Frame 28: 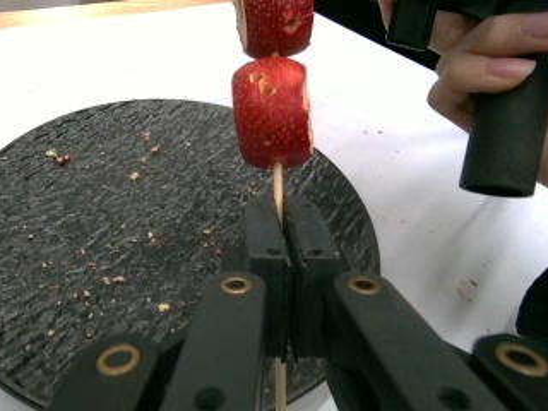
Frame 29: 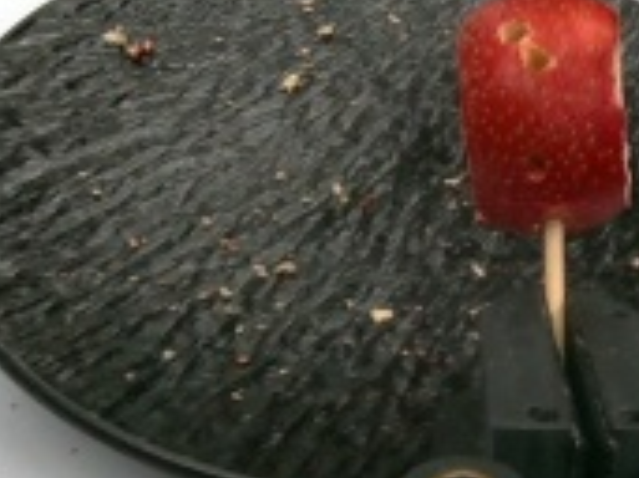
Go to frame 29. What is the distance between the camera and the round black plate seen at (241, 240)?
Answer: It's roughly 19.5 centimetres from the lens.
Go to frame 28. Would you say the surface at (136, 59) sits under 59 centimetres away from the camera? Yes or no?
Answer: Yes.
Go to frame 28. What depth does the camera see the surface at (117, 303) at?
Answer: 15.6 centimetres from the camera.
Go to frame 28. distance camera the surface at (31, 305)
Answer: The surface at (31, 305) sits about 14.1 centimetres away.
